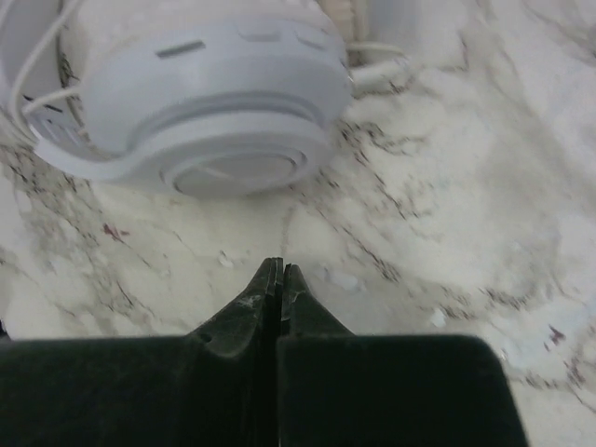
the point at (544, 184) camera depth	150 mm
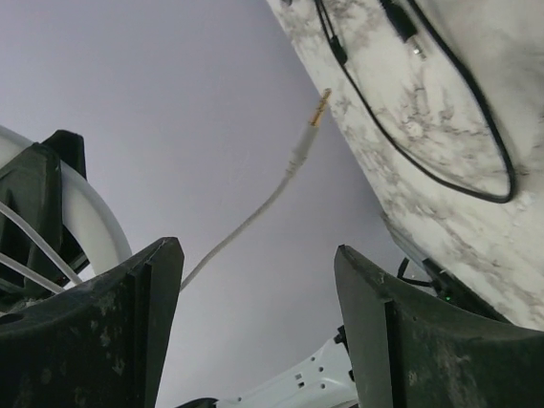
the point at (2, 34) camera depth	635 mm
